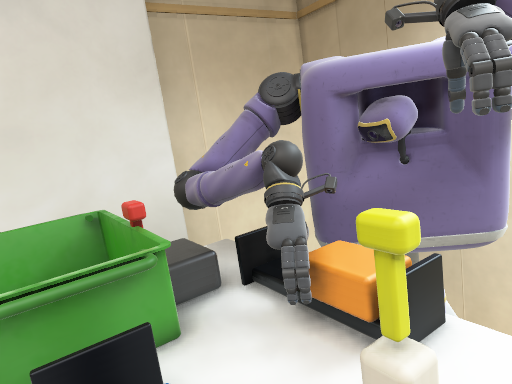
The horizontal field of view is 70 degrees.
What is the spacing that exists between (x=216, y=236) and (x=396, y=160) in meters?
1.345

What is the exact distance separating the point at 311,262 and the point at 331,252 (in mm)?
42

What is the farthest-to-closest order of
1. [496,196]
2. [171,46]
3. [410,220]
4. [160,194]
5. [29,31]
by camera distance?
[171,46] → [160,194] → [29,31] → [496,196] → [410,220]

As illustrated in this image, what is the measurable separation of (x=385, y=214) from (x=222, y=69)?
181.8 cm

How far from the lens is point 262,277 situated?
26.96 inches

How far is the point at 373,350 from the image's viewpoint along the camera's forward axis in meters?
0.295

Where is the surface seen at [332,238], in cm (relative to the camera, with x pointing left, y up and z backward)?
(-17.4, -10.6, -83.2)

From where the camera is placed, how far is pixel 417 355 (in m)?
0.282

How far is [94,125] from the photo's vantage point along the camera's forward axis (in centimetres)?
143.8

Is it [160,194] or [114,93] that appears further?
[160,194]

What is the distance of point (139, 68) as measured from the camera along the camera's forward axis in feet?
4.990

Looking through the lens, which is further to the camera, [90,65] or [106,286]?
[90,65]

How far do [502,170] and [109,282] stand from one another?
0.747 m

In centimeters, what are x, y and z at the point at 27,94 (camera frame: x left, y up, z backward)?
(81.7, 34.9, -130.8)

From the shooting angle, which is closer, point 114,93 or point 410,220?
point 410,220

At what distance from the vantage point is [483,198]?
74.6 centimetres

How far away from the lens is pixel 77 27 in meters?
1.383

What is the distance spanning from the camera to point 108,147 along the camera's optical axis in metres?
1.473

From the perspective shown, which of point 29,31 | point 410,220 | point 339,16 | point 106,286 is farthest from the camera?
point 339,16

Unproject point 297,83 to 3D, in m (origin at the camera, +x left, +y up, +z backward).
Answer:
(-0.096, 0.252, -0.849)

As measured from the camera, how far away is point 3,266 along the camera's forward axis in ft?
2.642

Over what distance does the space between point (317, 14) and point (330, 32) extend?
5.77 inches

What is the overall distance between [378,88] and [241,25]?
1.377m
